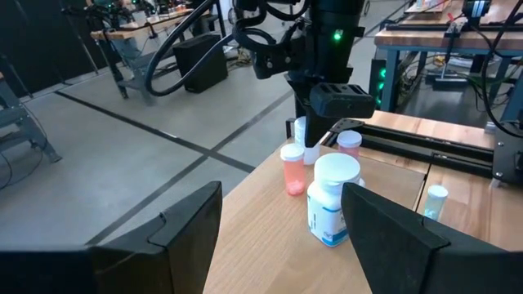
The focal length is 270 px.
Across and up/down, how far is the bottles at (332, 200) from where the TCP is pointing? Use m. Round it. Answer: Slide 0.05m to the right and 0.06m down.
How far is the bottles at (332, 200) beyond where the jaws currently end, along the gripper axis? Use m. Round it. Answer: Roughly 0.10m ahead of the tips.
